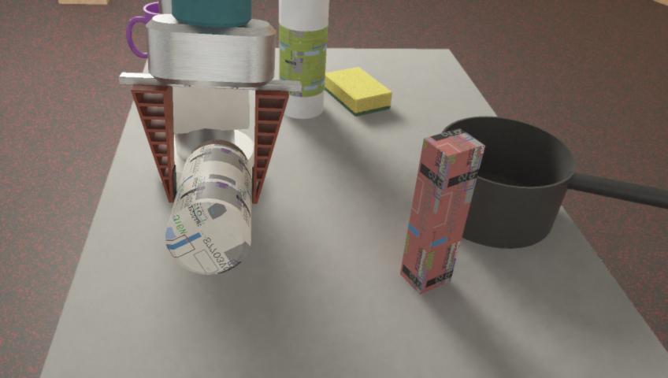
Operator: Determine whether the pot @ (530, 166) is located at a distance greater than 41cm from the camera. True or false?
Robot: true
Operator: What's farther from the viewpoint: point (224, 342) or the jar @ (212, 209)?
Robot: point (224, 342)
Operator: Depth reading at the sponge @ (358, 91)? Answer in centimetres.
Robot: 96.5
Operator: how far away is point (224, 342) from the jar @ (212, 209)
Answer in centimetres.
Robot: 21.6
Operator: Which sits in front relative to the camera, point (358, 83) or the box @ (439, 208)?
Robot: box @ (439, 208)
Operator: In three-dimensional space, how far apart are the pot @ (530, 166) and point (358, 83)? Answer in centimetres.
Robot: 34.0
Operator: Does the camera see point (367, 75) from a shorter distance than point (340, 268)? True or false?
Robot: false
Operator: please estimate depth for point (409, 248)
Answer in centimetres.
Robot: 62.8
